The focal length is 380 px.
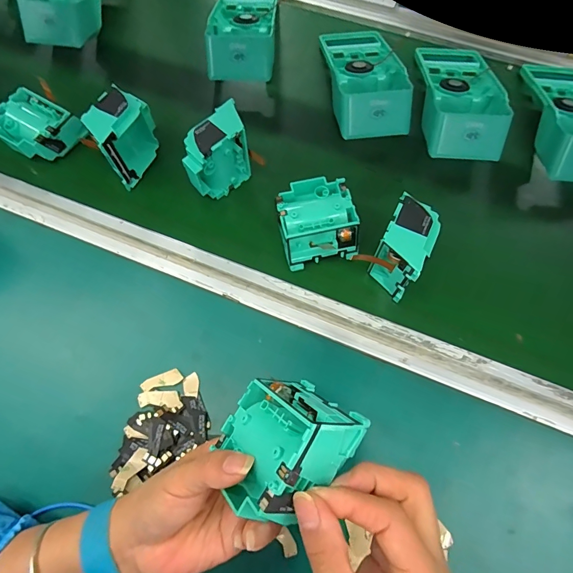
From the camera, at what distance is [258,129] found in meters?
0.463

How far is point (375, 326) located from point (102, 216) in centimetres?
31.0

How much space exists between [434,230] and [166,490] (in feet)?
0.923

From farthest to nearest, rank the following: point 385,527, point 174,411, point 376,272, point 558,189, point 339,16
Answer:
1. point 339,16
2. point 558,189
3. point 376,272
4. point 174,411
5. point 385,527

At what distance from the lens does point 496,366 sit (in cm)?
34.7

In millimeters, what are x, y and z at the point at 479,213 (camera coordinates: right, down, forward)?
(216, -82, 422)

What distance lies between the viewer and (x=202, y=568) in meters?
0.237

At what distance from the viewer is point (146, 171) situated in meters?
0.435

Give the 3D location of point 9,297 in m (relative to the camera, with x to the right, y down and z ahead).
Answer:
(-0.344, 0.014, 0.469)

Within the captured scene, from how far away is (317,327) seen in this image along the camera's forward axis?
36.3cm

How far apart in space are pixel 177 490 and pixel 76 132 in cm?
40.5

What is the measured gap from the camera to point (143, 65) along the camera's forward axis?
0.506 m

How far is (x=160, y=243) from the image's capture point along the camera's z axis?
399 millimetres

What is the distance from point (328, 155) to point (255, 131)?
0.093m

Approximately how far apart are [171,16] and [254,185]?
0.383m

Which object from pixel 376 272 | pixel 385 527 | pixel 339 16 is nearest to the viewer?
pixel 385 527

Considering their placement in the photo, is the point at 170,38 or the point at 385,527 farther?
the point at 170,38

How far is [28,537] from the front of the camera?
10.24 inches

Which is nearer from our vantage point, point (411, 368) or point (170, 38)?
point (411, 368)

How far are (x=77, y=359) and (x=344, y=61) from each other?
53.1cm

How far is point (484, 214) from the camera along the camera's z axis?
42.4 cm

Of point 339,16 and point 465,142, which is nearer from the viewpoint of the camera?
point 465,142

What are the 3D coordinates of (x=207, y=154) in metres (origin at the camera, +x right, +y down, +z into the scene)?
(-0.075, -0.124, 0.355)
